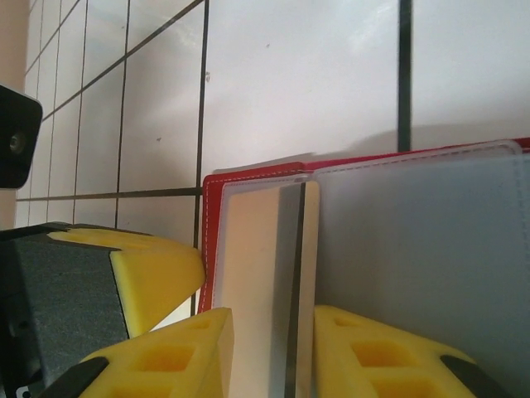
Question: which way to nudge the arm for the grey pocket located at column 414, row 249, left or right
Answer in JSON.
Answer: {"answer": "right"}

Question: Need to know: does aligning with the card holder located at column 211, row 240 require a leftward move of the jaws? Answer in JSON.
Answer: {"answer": true}

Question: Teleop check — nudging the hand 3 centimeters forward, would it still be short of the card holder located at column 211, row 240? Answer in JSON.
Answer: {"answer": true}

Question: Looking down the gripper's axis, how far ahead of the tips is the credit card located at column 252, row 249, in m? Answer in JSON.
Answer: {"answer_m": 0.030}

